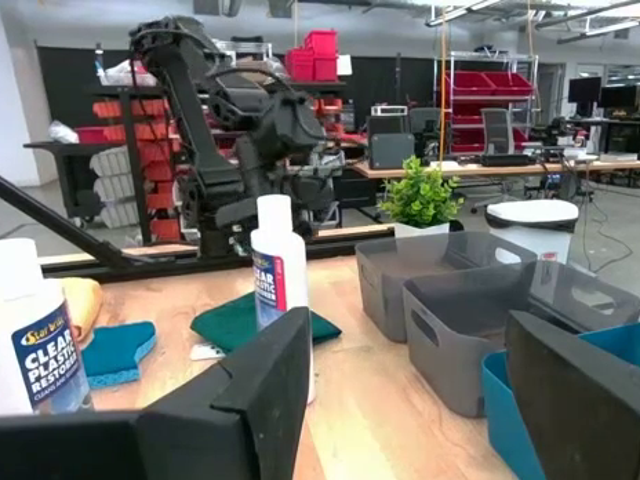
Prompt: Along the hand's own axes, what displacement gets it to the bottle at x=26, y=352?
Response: It's 0.200m left, 0.083m down and 0.112m forward.

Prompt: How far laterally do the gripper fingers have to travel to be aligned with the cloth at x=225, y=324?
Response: 0.178m left.

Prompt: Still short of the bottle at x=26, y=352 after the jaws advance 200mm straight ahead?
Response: No.

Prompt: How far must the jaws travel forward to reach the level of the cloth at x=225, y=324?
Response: I'd say 0.355m.

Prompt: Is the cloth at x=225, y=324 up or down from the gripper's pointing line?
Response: It's down.

